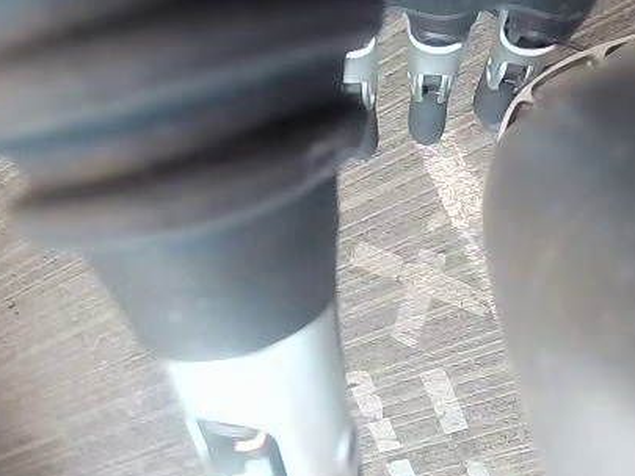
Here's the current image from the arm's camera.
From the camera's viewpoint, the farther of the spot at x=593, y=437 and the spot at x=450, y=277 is the spot at x=450, y=277.
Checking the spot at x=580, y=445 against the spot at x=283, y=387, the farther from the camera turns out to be the spot at x=580, y=445.
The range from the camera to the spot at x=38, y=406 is 87 centimetres.
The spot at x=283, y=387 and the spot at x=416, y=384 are 56 centimetres apart.
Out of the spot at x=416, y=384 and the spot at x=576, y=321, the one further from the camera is the spot at x=416, y=384.
